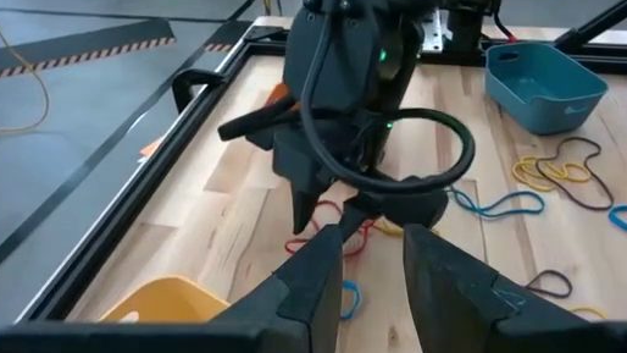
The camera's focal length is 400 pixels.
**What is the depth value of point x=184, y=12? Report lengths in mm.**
3291

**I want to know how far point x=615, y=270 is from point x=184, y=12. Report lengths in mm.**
3540

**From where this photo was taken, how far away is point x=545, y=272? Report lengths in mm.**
346

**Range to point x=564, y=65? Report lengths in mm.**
527

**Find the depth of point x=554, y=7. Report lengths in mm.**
2792

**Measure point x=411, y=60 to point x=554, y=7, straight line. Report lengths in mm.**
3242

